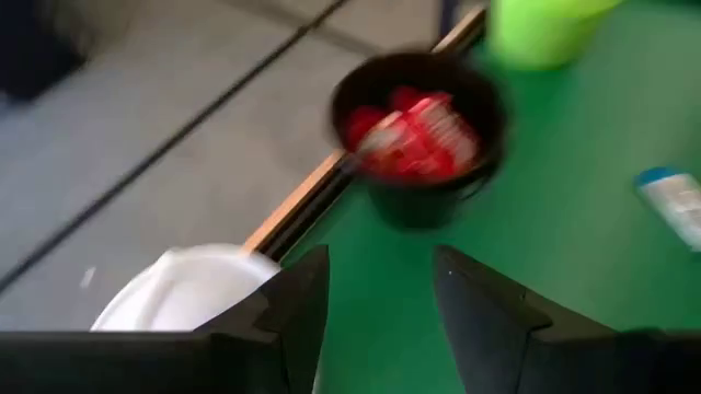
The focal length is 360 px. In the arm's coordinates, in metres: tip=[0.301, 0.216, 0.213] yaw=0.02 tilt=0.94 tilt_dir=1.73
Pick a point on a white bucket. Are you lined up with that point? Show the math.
White bucket: pixel (186, 290)
Spot straight below the gripper: (413, 365)
Offset right in the picture ≈ -0.159 m
Offset up in the picture ≈ 0.042 m
Picture right, in the arm's axes = (cos(yaw), sin(yaw)) = (cos(0.02), sin(0.02)) = (1.000, 0.020)
Picture up, in the arm's axes = (-sin(yaw), cos(yaw)) = (-0.020, 1.000)
Move = offset right × picture right + offset up × picture up = -0.159 × (1.000, 0.020) + 0.042 × (-0.020, 1.000) = (-0.160, 0.039) m
New position = tip + move = (0.301, 0.216) + (-0.160, 0.039) = (0.141, 0.255) m
Distance to move = √((-0.160)² + 0.039²) = 0.165 m
Lined up (within 0.02 m)? 0.165 ≥ 0.02, so no
